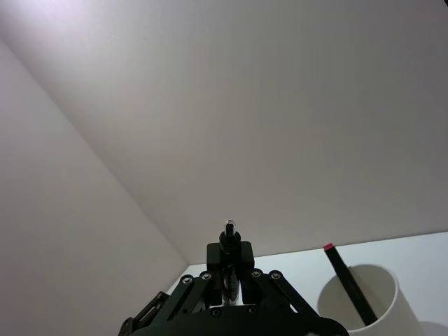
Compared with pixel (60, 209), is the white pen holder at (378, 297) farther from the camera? no
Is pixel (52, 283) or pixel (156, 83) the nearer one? pixel (156, 83)
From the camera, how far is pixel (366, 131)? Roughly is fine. 413 millimetres
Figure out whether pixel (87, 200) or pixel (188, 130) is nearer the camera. pixel (188, 130)
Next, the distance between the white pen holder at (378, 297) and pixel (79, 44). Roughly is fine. 790 millimetres
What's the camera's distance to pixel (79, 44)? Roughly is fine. 681 millimetres
